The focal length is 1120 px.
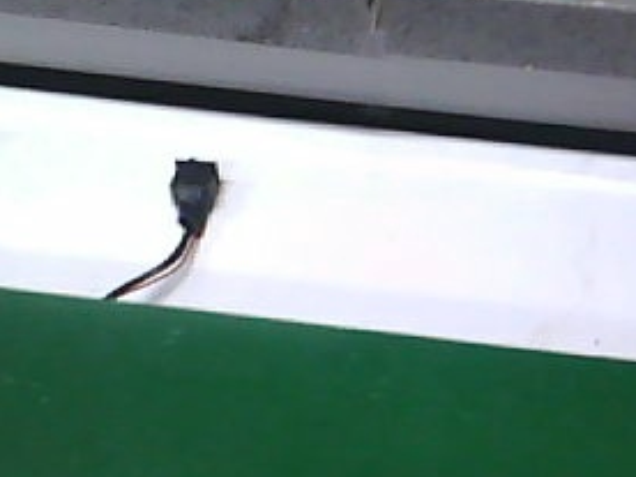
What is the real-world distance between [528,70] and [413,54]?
56 millimetres

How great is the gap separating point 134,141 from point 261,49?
0.271 ft

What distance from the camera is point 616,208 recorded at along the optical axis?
534 mm

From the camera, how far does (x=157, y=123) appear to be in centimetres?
60.7

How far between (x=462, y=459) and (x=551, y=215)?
0.19m

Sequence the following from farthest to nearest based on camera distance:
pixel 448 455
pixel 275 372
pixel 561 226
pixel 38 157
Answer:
pixel 38 157, pixel 561 226, pixel 275 372, pixel 448 455

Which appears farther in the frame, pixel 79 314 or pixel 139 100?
pixel 139 100

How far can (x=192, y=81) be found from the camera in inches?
24.13

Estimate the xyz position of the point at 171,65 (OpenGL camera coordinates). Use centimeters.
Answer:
(-7.6, 9.0, -60.7)

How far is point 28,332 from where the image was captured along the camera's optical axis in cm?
43.0

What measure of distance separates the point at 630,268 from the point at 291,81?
0.20 m

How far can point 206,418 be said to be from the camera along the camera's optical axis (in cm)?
39.8

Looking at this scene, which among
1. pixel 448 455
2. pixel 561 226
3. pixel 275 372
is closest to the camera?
pixel 448 455

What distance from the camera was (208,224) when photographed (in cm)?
55.5

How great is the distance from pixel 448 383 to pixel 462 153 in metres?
0.20

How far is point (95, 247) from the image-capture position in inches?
21.76

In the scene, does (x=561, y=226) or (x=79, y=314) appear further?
(x=561, y=226)

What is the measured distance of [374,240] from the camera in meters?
0.54

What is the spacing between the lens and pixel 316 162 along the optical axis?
1.893 feet

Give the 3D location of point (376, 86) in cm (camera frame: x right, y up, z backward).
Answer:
(3.0, 7.7, -57.7)

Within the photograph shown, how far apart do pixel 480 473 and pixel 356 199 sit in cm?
21.2

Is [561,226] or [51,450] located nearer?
[51,450]

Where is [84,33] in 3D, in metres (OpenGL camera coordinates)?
(-0.119, 0.105, -0.602)
